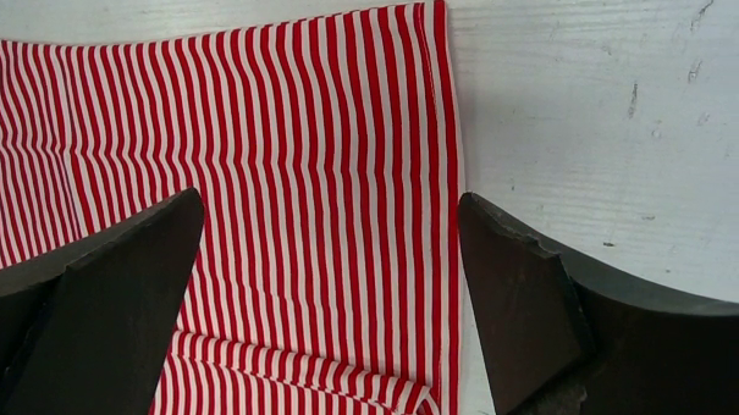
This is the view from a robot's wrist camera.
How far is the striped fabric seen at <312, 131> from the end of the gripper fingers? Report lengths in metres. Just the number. 0.114
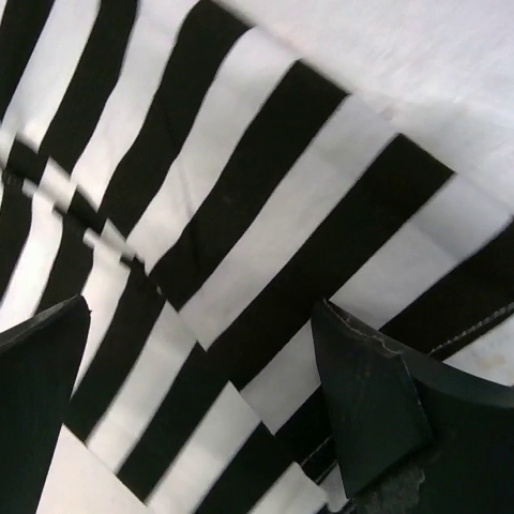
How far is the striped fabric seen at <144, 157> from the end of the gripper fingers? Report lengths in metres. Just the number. 0.064
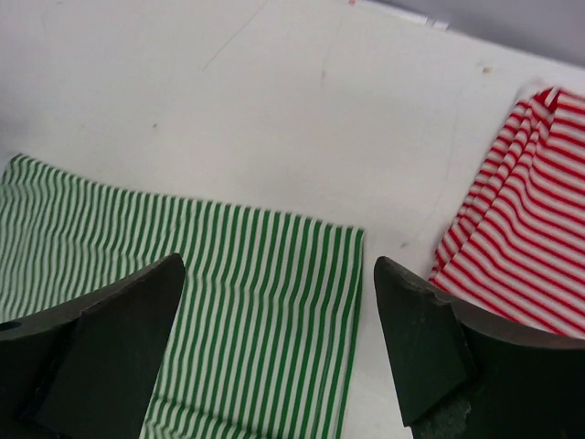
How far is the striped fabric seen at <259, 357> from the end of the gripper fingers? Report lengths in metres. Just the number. 0.202
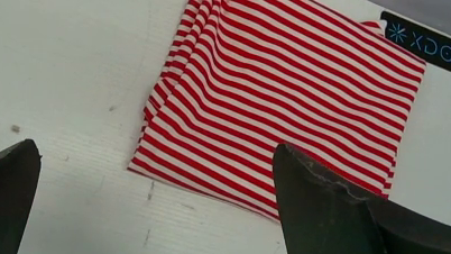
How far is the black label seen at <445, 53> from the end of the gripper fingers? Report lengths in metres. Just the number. 0.396
